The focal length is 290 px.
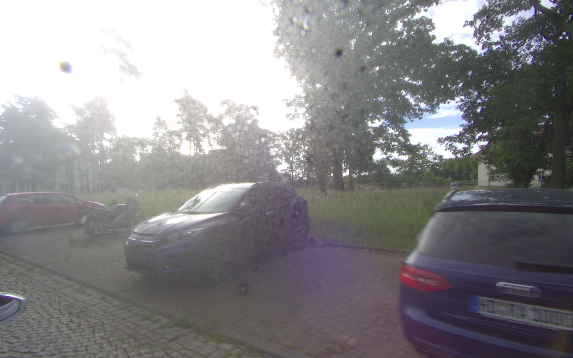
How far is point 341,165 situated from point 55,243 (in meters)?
22.7

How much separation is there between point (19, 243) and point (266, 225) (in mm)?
8068

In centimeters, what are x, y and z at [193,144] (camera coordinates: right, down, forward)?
(-2025, -832, 6371)

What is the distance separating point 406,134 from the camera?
1091 inches

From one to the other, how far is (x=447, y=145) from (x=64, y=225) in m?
21.9

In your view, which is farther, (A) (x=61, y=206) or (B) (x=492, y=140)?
(B) (x=492, y=140)

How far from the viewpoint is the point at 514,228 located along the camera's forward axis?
2548 millimetres

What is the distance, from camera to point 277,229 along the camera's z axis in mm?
6000

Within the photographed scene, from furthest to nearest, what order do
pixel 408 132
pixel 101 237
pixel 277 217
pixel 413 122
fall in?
pixel 413 122 > pixel 408 132 > pixel 101 237 > pixel 277 217

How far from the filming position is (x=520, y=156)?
35.3 metres

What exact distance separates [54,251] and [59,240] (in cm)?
211

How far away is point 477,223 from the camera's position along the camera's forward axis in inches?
105

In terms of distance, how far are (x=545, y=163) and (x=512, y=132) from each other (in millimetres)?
5067

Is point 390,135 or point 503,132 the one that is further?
point 503,132

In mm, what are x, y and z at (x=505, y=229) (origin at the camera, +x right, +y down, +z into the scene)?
(1901, 373, 2544)

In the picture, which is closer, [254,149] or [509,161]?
[509,161]

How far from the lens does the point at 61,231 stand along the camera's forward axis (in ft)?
35.7

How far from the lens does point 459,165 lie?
16.9 metres

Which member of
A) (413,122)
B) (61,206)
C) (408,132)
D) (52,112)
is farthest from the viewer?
(52,112)

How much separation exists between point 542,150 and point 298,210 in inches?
1726

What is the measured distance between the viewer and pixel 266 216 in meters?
5.74

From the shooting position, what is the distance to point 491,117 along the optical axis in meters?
15.1

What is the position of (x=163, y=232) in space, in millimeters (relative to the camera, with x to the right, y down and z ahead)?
(-1854, 696, 4409)
